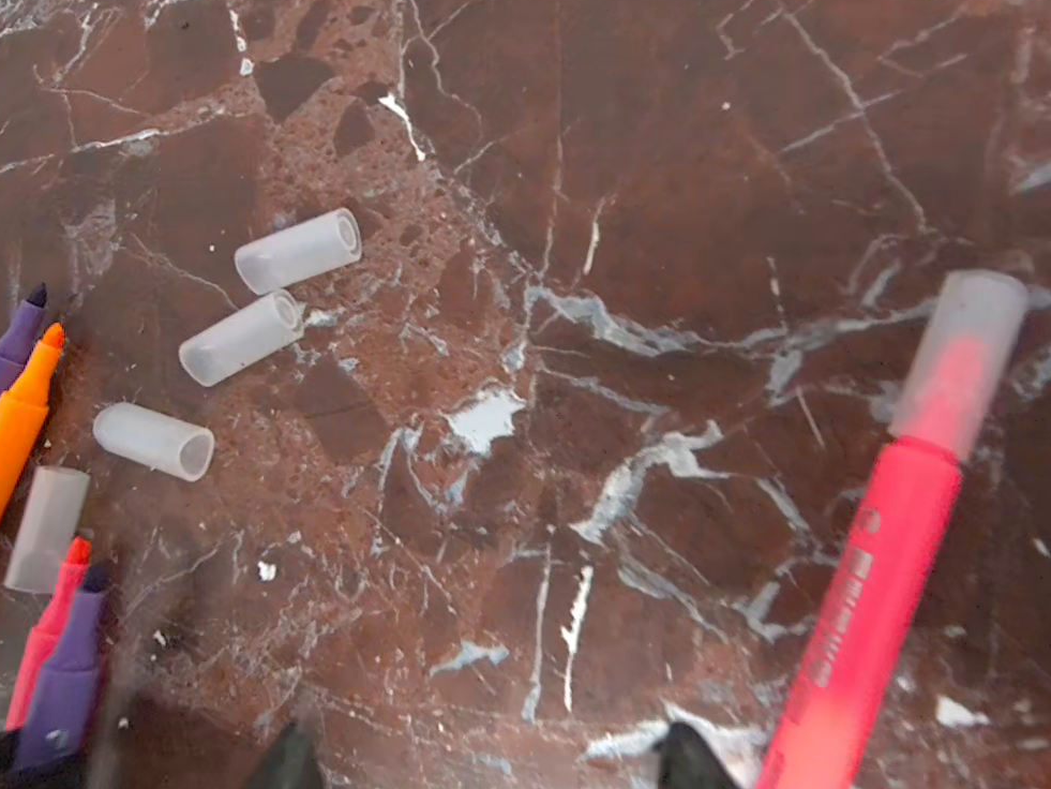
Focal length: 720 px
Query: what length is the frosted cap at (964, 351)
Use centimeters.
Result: 3.6 cm.
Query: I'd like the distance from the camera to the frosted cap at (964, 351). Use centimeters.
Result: 15.1 cm.
